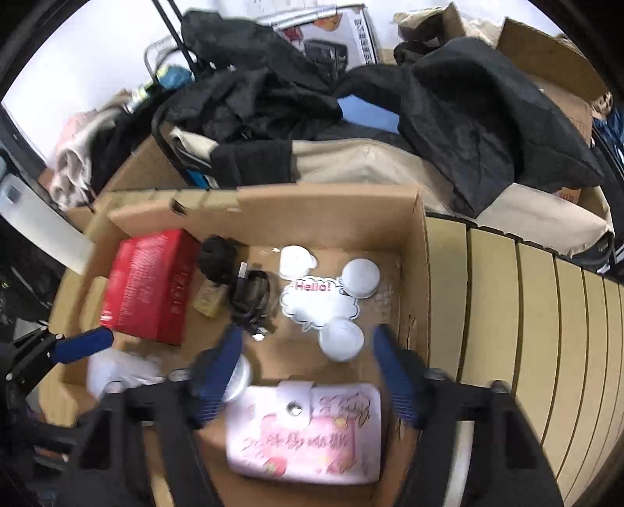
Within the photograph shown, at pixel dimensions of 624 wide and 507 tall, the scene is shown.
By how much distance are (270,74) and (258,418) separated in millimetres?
391

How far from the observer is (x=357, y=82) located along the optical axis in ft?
1.118

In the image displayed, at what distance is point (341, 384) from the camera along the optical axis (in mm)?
137

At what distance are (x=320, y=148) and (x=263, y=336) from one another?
0.669 ft

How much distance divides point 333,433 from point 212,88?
1.570 ft

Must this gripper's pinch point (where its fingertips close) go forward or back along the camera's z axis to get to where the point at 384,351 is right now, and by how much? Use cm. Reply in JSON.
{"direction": "back", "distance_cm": 3.3}

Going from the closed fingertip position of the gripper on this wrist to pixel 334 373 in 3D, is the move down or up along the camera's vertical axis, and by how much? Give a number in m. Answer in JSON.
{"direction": "down", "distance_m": 0.039}

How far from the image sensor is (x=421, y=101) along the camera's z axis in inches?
6.10

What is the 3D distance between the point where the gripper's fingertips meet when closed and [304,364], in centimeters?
4.8

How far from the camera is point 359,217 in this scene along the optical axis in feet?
0.485

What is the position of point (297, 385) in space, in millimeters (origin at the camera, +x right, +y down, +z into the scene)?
(-7, 78, 141)

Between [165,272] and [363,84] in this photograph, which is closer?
[165,272]

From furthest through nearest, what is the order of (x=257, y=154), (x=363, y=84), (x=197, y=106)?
(x=363, y=84) → (x=197, y=106) → (x=257, y=154)

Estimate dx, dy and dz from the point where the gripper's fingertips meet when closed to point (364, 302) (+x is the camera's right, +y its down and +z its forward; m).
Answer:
(0.040, -0.009, 0.041)

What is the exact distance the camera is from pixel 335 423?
122mm

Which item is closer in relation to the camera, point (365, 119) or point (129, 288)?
point (129, 288)

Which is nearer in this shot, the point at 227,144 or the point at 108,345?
the point at 108,345

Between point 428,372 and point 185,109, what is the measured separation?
46.6 centimetres

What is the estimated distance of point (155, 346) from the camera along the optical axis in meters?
0.190

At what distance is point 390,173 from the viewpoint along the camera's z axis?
21.9cm

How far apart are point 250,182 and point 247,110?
0.105 m

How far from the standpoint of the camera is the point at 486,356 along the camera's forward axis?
0.137 m

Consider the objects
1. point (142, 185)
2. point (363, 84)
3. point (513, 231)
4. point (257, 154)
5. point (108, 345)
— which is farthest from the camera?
point (142, 185)

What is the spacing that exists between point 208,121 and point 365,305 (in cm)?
38.5

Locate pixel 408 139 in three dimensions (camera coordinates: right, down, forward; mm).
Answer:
(95, -118, 191)

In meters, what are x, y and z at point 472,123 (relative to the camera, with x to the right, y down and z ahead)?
(0.142, -0.123, 0.144)

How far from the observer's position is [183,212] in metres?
0.180
